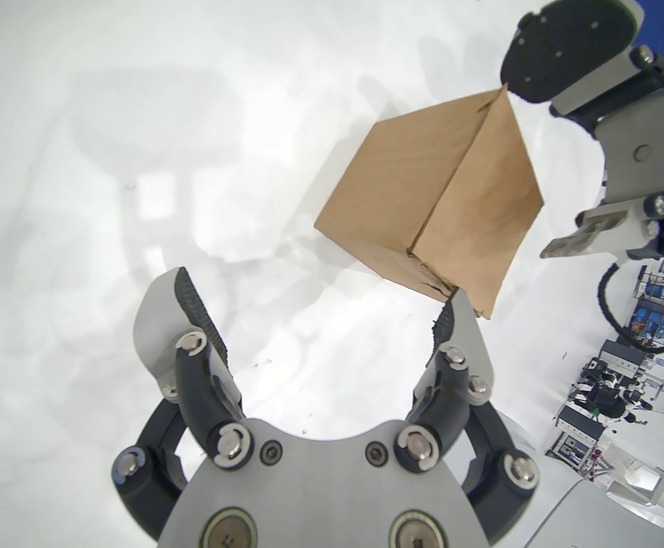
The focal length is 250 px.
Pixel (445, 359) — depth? It's about 0.079 metres away.
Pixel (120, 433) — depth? It's about 0.142 metres away.
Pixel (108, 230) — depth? It's about 0.111 metres away.
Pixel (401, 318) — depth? It's about 0.234 metres away.
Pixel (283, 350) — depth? It's about 0.181 metres away.
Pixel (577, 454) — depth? It's about 4.637 metres away.
